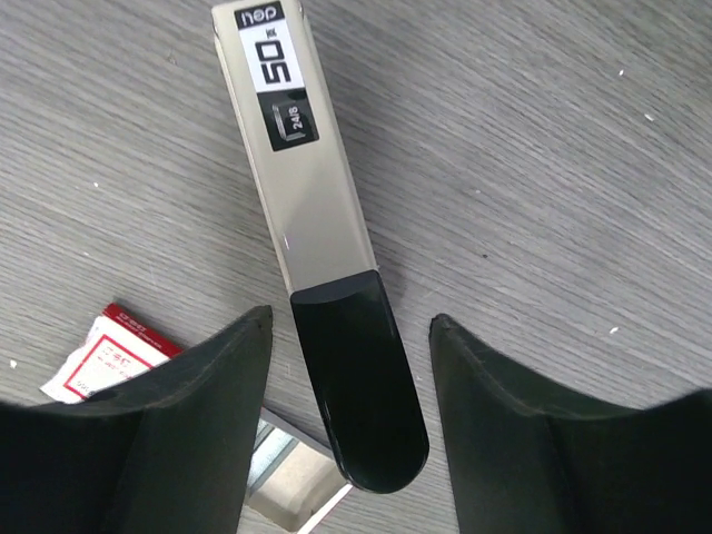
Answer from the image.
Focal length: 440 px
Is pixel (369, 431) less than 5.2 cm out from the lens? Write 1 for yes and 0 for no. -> 0
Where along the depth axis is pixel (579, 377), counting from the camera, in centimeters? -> I'd say 20.0 cm.
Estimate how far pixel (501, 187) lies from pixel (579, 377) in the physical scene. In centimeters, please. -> I'd say 9.8 cm.
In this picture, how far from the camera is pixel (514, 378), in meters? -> 0.087 m.
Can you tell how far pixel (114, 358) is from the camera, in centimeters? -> Its depth is about 15.8 cm.
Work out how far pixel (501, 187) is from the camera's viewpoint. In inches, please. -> About 6.8 in from the camera.
